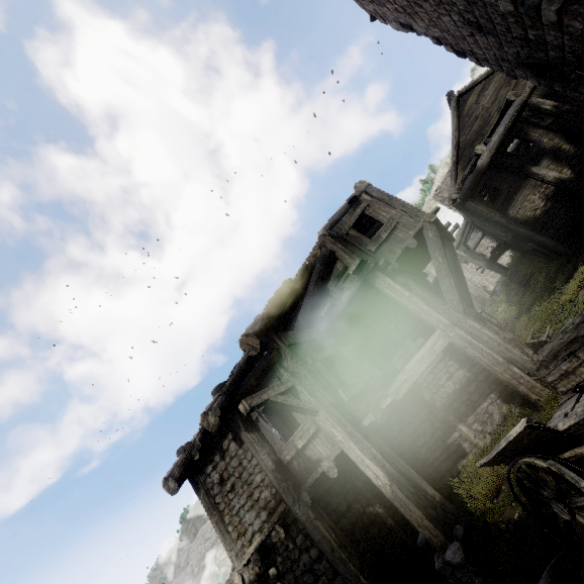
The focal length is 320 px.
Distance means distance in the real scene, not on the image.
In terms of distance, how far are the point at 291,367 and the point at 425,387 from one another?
5.29 metres

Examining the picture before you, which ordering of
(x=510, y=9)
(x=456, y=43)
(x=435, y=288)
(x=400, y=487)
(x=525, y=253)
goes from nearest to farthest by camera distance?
(x=400, y=487) → (x=510, y=9) → (x=456, y=43) → (x=435, y=288) → (x=525, y=253)

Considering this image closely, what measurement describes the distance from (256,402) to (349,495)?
4.80 m

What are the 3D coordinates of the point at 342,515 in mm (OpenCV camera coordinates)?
(1167, 5180, 7317)

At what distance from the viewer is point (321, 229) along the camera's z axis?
11.8 m

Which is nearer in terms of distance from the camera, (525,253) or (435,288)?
(435,288)

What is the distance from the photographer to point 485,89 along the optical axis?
16.3 m

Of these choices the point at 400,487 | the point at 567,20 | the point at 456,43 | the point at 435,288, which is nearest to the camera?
the point at 400,487

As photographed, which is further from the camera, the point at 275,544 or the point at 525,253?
the point at 525,253

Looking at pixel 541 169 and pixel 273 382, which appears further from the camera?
pixel 541 169

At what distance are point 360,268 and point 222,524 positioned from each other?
7.79 m

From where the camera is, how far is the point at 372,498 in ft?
26.8

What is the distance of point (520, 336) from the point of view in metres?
14.3

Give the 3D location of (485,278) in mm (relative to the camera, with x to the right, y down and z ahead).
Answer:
(23264, -1609, 38230)

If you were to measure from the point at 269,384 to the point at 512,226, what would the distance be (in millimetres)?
12931

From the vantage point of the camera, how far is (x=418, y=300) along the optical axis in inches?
336

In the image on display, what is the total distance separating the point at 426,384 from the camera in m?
10.3

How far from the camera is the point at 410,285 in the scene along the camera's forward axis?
10673mm

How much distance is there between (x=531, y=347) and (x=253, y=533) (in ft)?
30.5

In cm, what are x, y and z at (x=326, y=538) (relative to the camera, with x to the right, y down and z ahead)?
(74, 518, 666)

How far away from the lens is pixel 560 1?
587 centimetres

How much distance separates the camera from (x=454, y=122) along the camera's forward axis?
671 inches

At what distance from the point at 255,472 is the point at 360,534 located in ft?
9.14
